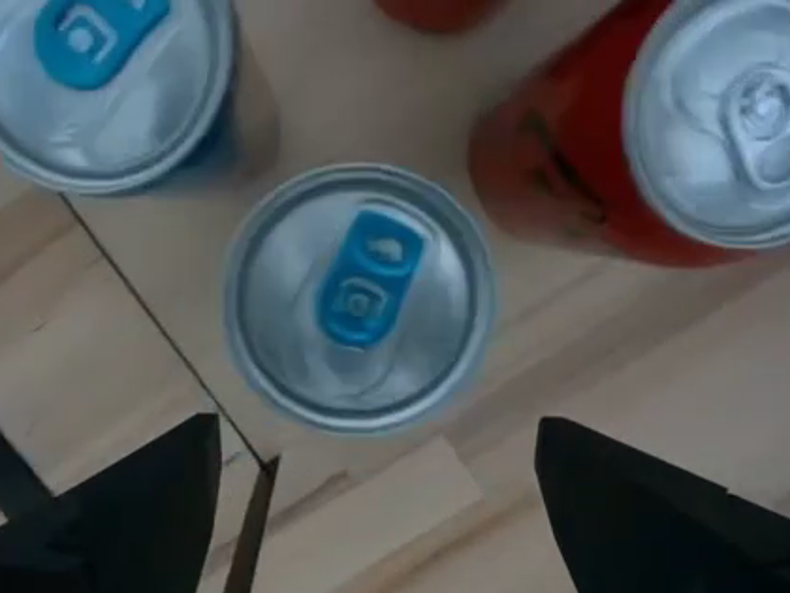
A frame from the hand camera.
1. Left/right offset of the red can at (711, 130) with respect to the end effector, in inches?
right: 2.4 in
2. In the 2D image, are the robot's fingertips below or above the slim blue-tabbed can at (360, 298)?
below
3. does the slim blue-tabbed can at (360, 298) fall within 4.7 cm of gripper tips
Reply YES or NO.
YES
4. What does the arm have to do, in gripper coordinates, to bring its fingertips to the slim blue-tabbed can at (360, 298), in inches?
left: 0.2 in; up: 1.0 in; forward: 0.5 in
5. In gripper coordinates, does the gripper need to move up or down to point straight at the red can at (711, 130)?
up
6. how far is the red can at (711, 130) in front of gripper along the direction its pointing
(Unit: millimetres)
about 27 mm
